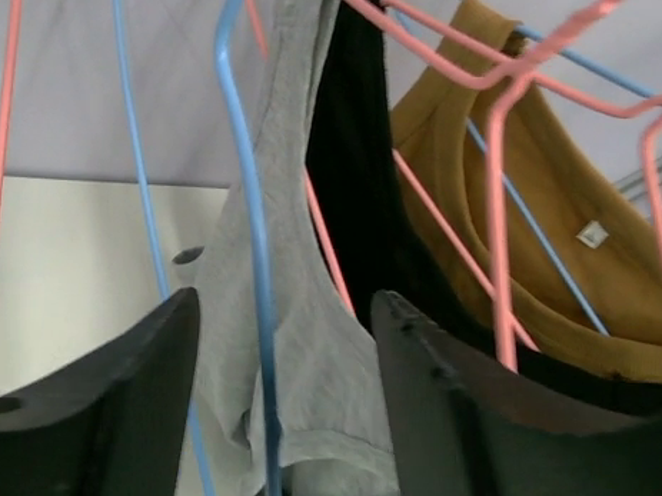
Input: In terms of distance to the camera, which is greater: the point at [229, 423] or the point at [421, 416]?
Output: The point at [229, 423].
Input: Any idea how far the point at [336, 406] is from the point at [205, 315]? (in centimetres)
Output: 16.8 cm.
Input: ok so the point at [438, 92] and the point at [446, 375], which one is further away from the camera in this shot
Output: The point at [438, 92].
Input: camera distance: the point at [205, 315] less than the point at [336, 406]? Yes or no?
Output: No.
